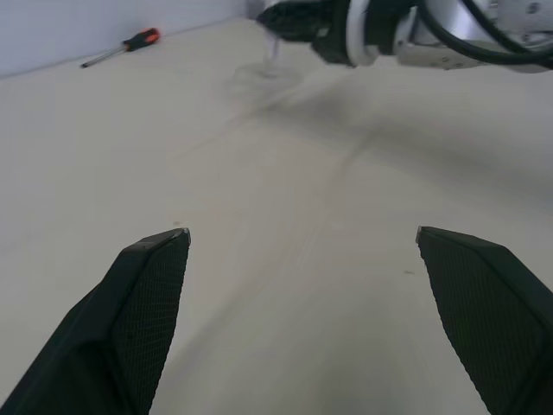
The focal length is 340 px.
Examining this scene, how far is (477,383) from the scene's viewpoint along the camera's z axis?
0.073 m

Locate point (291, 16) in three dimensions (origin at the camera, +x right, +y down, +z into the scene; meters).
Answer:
(0.014, -0.169, 0.294)

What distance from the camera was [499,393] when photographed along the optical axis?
0.217 feet

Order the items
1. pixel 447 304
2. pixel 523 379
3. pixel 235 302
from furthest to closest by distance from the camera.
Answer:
pixel 235 302 > pixel 447 304 > pixel 523 379

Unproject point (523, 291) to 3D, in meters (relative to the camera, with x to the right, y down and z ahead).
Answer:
(0.046, 0.015, 0.062)

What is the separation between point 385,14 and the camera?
0.839ft

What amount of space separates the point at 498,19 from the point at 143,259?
264mm

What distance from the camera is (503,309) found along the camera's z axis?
0.214ft

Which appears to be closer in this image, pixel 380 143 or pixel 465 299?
pixel 465 299

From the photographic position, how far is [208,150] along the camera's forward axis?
34.4 centimetres

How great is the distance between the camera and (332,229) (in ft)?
0.850

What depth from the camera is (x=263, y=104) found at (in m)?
0.426

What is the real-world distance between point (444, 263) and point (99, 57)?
2.165 feet

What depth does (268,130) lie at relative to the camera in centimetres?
37.4

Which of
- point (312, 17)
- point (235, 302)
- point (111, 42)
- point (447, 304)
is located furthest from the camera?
point (111, 42)

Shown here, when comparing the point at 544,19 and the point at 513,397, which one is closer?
the point at 513,397

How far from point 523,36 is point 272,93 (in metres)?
0.287

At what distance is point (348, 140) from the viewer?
1.176 feet

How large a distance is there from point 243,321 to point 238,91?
1.138ft

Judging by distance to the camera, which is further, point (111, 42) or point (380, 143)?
point (111, 42)

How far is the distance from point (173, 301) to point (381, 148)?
1.004ft

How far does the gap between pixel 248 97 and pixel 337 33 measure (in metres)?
0.183

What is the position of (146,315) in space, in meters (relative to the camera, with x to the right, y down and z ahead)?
(-0.026, 0.021, 0.069)
